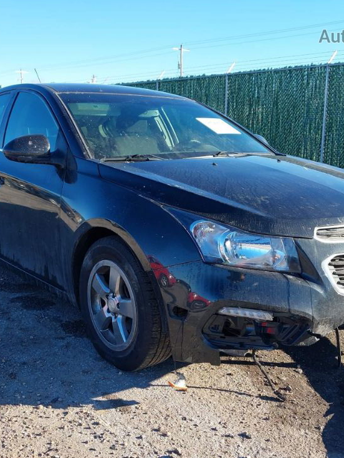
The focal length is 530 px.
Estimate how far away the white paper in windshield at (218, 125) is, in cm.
429.7
